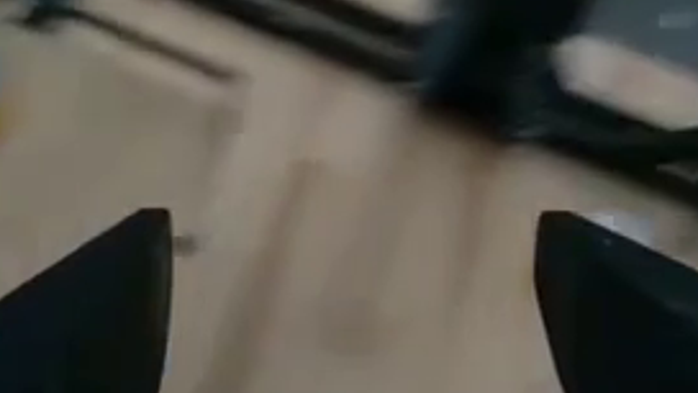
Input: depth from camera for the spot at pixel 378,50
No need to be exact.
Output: 30 inches.
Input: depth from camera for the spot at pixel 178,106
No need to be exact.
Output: 19 inches.
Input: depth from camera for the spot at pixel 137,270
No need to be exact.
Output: 3 inches.
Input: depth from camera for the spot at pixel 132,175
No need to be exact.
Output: 17 inches.
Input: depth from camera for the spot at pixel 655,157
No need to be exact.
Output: 29 inches.
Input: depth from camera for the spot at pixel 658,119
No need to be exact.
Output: 32 inches.
